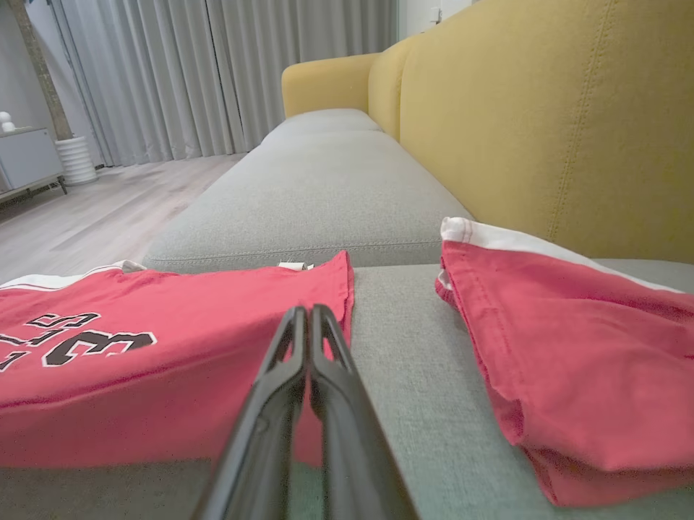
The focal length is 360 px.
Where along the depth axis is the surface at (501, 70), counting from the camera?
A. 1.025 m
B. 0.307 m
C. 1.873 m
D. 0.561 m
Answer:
D
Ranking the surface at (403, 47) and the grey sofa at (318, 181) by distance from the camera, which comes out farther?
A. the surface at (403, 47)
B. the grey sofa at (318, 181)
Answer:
A
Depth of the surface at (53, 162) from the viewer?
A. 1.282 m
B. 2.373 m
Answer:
B
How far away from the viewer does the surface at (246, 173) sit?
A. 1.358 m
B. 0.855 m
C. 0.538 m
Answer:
B
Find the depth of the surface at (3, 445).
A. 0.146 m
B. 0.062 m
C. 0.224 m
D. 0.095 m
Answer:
A
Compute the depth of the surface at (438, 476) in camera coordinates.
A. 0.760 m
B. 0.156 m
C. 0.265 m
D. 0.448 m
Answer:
B
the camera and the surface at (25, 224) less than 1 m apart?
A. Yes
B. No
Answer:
B
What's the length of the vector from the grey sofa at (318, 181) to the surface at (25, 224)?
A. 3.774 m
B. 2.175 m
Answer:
B
